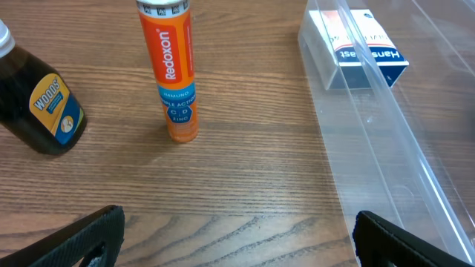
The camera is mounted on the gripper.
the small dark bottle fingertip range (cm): 16.4
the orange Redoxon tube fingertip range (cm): 10.3
